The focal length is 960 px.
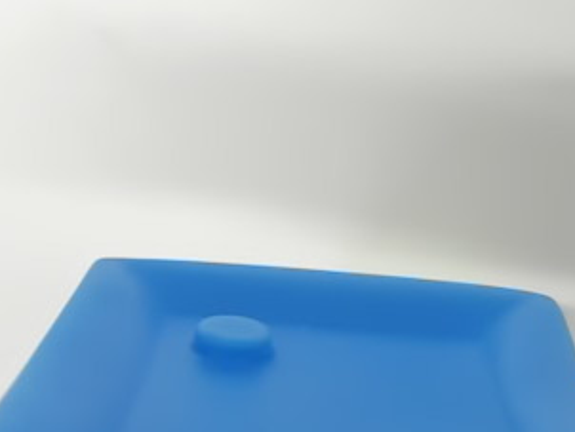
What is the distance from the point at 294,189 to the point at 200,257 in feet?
0.111

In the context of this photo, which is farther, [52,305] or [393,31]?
[52,305]

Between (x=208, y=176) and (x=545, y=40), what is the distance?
0.099m

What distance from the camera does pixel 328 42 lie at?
0.261m

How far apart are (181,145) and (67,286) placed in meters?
0.054

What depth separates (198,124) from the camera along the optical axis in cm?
26.8

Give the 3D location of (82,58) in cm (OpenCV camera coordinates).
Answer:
(-5.5, -4.2, 26.5)

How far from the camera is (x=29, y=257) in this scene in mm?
280

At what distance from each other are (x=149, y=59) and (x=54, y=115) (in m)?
0.031

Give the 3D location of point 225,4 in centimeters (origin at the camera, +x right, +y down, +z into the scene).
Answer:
(-1.6, -5.6, 26.0)

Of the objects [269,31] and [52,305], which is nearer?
[269,31]

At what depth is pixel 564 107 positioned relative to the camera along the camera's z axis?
262mm

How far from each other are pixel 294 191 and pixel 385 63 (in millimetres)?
43

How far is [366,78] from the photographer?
10.34 inches

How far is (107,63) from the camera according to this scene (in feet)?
0.870

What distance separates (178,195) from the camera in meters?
0.273

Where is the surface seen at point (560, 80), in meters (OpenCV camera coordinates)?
(0.074, -0.037, 0.260)

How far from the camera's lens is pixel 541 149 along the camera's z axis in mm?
265

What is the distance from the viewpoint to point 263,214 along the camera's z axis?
0.898 feet
